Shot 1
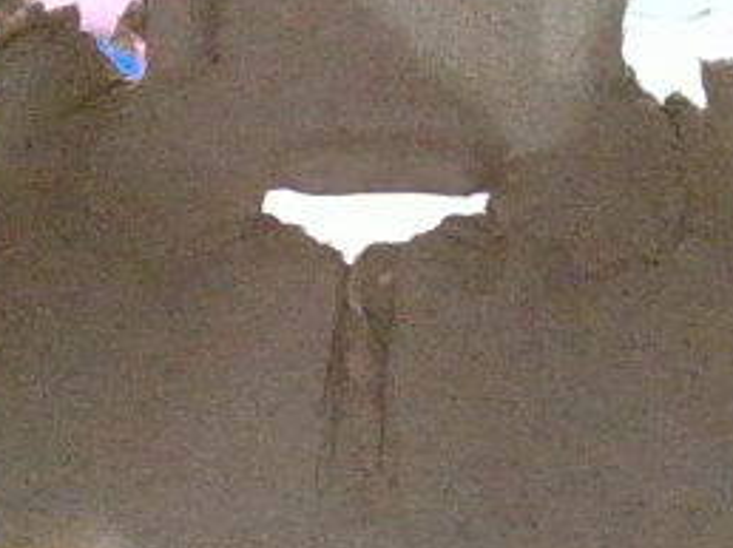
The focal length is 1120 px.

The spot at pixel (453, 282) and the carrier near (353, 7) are 1.0in apart.
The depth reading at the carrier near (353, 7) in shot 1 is 3.8in.
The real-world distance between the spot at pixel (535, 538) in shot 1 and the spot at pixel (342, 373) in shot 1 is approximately 0.8in.
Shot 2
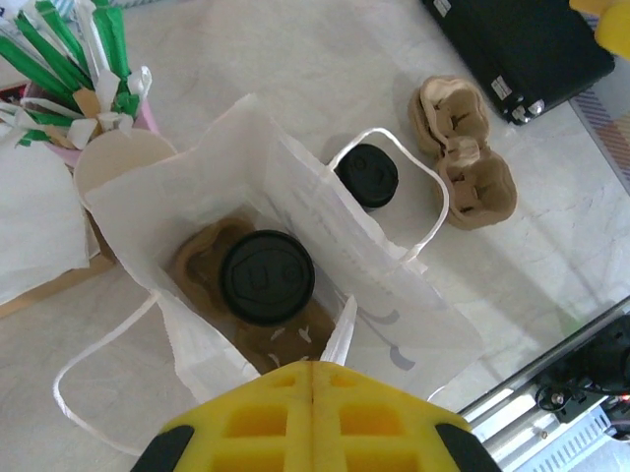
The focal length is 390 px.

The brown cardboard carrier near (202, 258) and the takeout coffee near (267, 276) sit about 4.9in from each other.
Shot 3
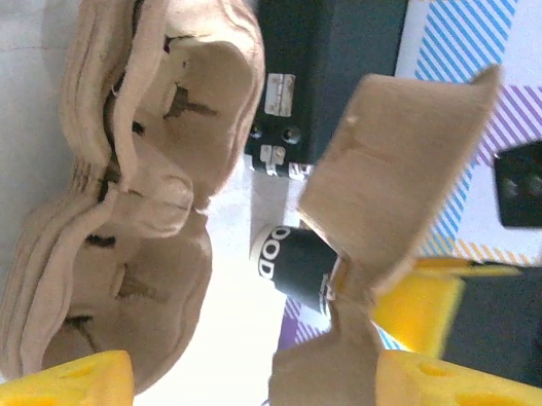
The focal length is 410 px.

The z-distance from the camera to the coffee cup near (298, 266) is 14.8in.
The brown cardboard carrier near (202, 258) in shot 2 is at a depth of 17.2in.
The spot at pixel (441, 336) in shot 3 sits 5.7in from the camera.
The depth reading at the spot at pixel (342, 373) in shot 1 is 3.8in.
